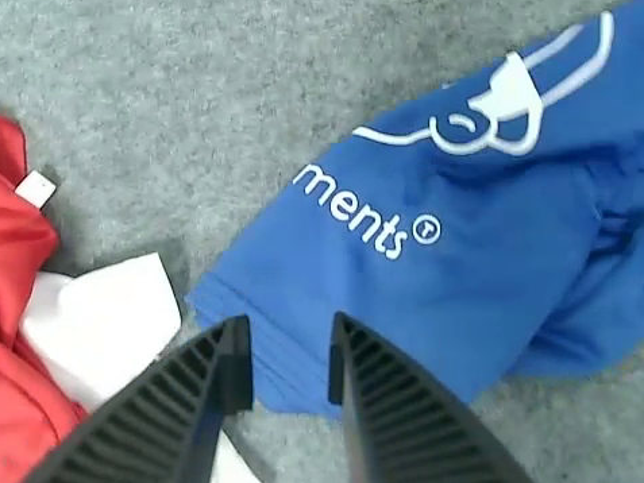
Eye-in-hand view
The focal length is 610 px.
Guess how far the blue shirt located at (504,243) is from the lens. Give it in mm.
Somewhere near 267 mm.
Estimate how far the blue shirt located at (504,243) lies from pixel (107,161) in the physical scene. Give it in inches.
It's about 7.8 in.
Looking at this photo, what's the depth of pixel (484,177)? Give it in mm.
It's roughly 274 mm from the lens.
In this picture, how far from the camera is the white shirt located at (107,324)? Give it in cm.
About 26.9 cm.
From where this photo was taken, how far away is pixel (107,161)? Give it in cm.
Approximately 31.0 cm.
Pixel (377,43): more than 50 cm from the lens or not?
no
